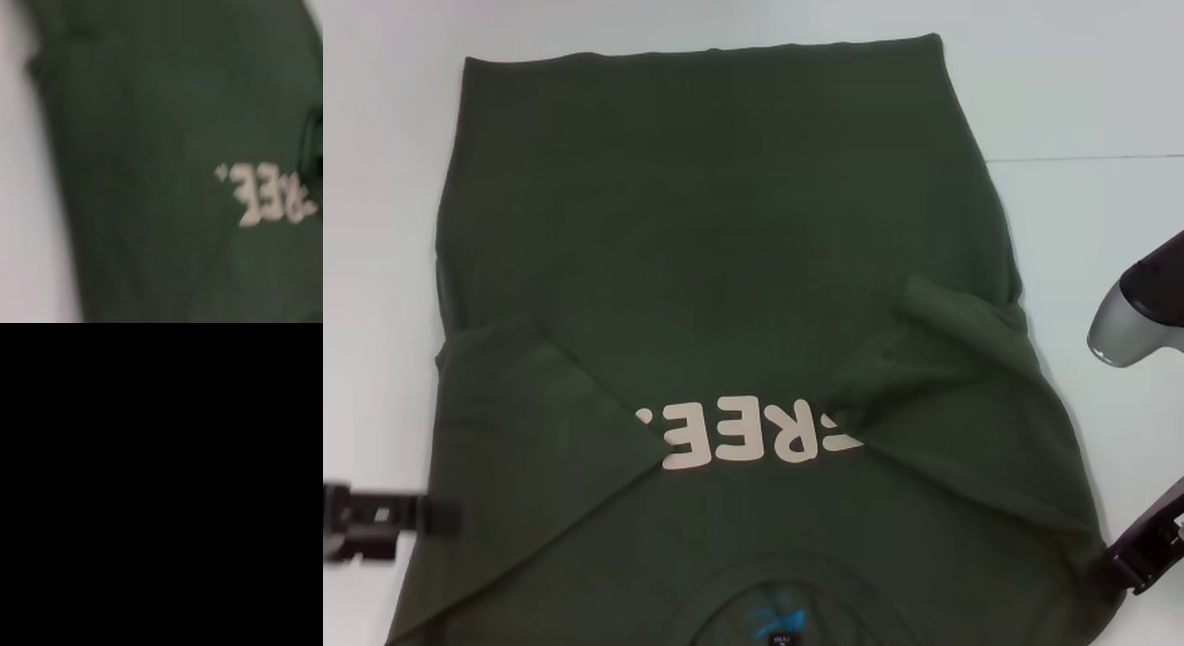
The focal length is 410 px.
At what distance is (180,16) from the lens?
394 mm

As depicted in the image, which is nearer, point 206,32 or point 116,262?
point 116,262

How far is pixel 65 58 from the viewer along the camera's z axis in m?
0.279

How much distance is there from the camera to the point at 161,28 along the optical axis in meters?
0.365

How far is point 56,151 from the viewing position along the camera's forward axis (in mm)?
258

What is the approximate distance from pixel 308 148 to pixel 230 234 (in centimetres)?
19.3

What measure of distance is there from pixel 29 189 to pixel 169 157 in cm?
11.1

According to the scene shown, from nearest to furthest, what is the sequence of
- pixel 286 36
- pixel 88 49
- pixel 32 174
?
pixel 32 174 < pixel 88 49 < pixel 286 36

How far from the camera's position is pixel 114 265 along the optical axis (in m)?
0.256

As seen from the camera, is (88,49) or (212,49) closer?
(88,49)

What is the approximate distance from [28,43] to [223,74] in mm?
205

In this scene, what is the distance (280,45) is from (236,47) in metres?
0.110

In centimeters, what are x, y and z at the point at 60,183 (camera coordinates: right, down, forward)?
(-6.2, 1.3, 25.3)

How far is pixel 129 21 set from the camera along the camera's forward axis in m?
0.338

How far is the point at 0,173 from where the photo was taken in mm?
232

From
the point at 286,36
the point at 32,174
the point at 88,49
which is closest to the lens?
the point at 32,174

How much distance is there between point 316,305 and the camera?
38.7 cm

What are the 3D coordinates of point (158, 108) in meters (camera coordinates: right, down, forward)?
(-0.002, -0.042, 0.324)

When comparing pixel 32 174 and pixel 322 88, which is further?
pixel 322 88

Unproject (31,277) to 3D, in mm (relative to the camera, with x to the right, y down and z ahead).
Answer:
(-70, 62, 223)

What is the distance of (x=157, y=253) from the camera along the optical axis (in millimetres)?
277

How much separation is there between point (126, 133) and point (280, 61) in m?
0.300
